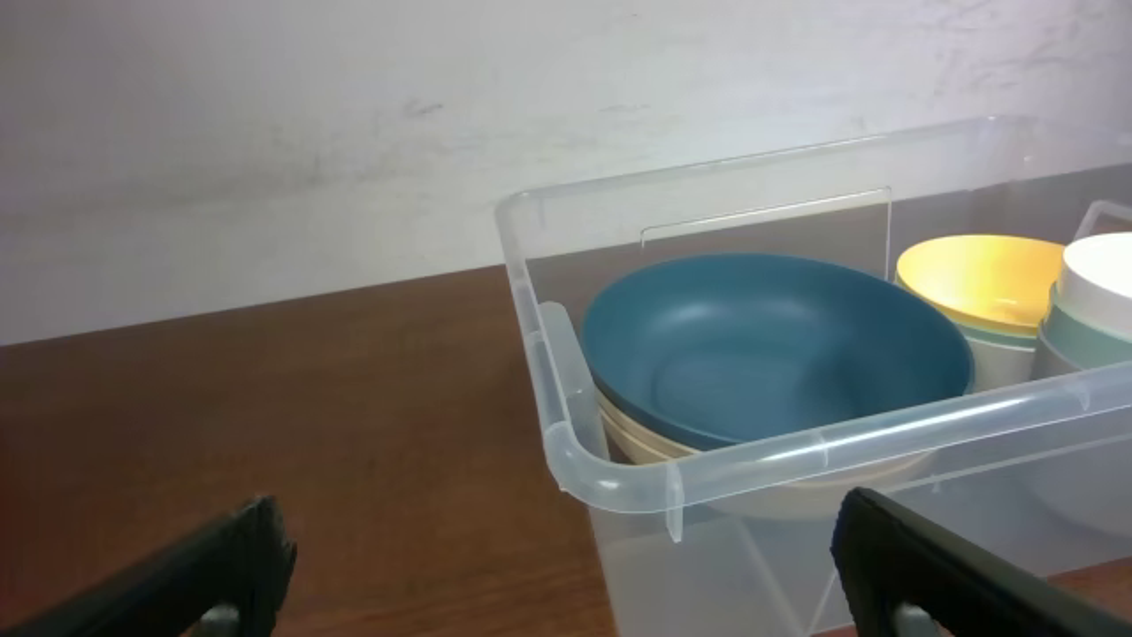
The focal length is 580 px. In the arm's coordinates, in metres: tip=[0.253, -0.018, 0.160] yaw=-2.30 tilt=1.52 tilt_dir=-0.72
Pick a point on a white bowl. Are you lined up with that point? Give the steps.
White bowl: at (1093, 282)
Spot straight below the gripper: below the image
Gap right in the image: about 0.206 m
Gap up in the image: about 0.137 m
Image right, in the arm's axes = (cos(yaw), sin(yaw)) = (cos(-2.30), sin(-2.30)) = (-0.666, -0.746)
Image up, in the arm's axes = (-sin(yaw), cos(yaw)) = (0.746, -0.666)
Move = gap right * image right + gap up * image up = 0.206 * (-0.666, -0.746) + 0.137 * (0.746, -0.666) = (-0.035, -0.245) m
Target = tip + move = (0.253, -0.018) + (-0.035, -0.245) = (0.218, -0.263) m
Distance to move = sqrt((-0.035)^2 + (-0.245)^2) = 0.247 m
Lined up (within 0.02 m)? 0.247 >= 0.02, so no
